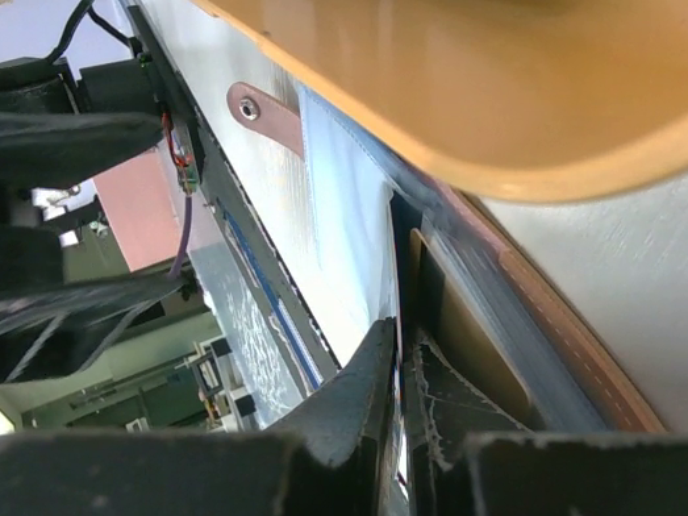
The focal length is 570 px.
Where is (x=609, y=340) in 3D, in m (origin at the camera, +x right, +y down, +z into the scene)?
(0.048, 0.015, 0.099)

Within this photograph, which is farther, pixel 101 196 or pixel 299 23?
pixel 101 196

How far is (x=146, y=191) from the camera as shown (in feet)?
3.255

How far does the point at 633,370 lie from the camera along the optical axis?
0.311 feet

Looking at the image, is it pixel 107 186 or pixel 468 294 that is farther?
pixel 107 186

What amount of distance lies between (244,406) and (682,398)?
0.789 meters

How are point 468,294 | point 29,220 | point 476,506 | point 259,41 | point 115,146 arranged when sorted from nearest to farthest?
1. point 476,506
2. point 259,41
3. point 468,294
4. point 115,146
5. point 29,220

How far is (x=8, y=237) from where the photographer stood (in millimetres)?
230

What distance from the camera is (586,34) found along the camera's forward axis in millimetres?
74

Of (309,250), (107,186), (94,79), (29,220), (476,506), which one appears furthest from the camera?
(107,186)

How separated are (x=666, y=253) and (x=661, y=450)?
59mm

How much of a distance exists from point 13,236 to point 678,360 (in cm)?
23.2

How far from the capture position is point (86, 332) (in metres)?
0.219

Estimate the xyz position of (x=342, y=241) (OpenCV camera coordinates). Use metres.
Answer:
(0.000, -0.006, 0.200)

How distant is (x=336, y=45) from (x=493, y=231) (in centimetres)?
5.5

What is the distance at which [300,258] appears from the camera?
30.1 cm

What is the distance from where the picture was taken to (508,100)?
0.062 m

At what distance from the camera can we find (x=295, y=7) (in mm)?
101

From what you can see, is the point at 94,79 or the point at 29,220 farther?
the point at 94,79

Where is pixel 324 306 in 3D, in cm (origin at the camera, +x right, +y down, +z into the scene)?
(-0.9, 2.4, 28.6)

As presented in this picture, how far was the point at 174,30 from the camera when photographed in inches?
16.83

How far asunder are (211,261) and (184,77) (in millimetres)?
276

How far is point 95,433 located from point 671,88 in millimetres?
63
